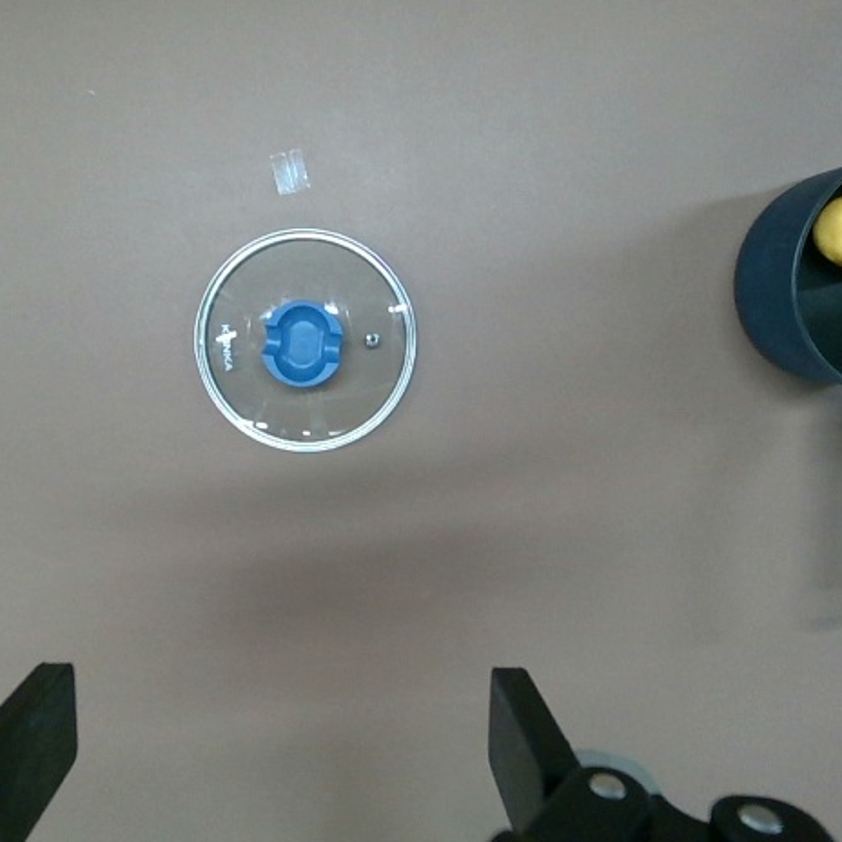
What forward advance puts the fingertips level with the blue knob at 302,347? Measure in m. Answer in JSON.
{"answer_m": 0.344}

